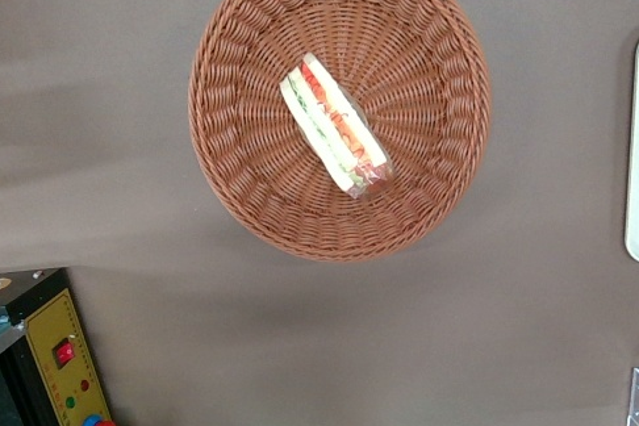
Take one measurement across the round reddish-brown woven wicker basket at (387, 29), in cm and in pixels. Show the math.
Real size ≈ 29.0 cm
Edges: (189, 114), (489, 114)
Apparent size = 489 − 189 = 300 px
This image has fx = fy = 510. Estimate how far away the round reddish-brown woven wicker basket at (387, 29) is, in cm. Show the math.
Distance = focal length × real size / apparent size = 510 × 29.0 / 300 = 49.3 cm
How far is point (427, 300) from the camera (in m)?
0.629
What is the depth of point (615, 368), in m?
0.668
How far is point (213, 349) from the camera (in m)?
0.653
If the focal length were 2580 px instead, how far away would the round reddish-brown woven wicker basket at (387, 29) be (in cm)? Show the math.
Distance = focal length × real size / apparent size = 2580 × 29.0 / 300 = 249.4 cm
